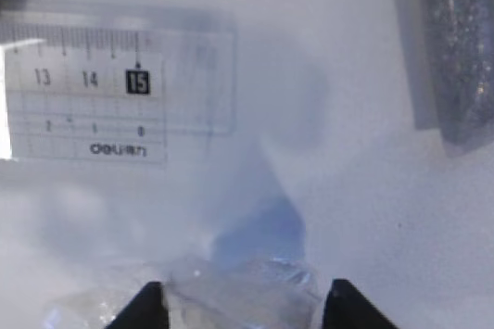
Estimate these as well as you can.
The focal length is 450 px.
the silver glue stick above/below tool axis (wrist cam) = Up: 2.3in
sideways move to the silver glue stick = Right: 1.9in
